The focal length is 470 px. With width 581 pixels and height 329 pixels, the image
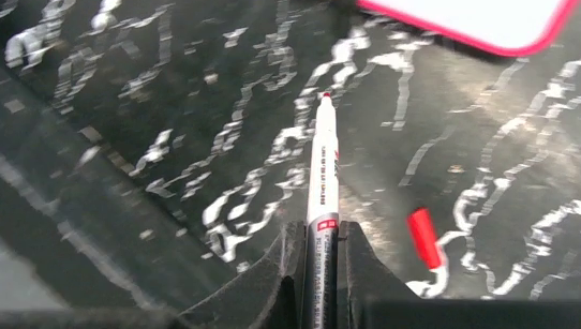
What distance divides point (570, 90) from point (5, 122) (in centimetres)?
42.6

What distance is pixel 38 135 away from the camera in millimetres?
395

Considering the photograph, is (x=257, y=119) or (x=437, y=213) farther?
(x=257, y=119)

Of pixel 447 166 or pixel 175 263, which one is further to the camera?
pixel 175 263

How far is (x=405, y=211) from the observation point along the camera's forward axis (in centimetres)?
31.9

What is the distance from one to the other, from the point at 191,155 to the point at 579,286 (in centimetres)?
29.1

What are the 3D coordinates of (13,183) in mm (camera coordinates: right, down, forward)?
(-222, 16, 404)

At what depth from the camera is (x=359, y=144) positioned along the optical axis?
32.4 cm

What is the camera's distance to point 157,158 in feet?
1.21

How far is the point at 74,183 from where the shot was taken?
39.0cm

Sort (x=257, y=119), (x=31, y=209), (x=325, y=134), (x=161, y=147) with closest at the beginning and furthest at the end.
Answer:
(x=325, y=134)
(x=257, y=119)
(x=161, y=147)
(x=31, y=209)

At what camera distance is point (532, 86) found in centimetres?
29.0

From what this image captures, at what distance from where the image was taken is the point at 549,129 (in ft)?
0.95

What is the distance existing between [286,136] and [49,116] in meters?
0.19

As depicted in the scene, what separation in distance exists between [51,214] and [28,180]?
34mm

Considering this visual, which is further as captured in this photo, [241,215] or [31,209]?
[31,209]

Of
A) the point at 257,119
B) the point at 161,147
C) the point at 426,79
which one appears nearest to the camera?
the point at 426,79

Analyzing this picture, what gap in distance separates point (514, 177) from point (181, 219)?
0.801 ft

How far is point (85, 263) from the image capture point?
0.39 m

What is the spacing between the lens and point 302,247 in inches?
4.71

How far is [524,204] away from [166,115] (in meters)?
0.27

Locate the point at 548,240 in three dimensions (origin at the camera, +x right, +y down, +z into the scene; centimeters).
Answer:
(17.4, 5.1, 29.3)

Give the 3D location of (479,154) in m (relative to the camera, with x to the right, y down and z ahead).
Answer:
(0.128, -0.007, 0.302)
